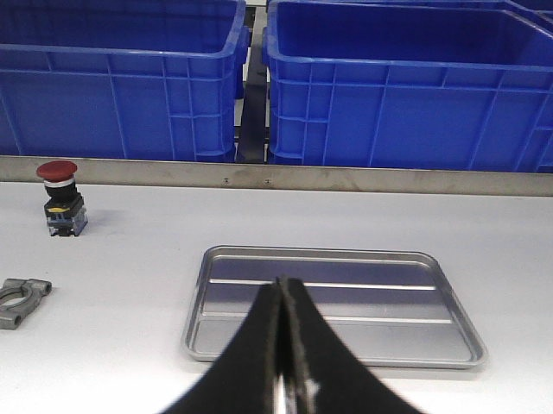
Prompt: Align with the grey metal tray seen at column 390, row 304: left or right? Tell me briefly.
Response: Right!

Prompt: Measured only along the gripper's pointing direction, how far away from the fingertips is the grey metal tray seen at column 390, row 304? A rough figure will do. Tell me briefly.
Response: Roughly 232 millimetres ahead of the tips.

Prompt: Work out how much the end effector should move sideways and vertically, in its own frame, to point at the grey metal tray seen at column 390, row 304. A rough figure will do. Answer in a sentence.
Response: It's 102 millimetres right and 156 millimetres down.

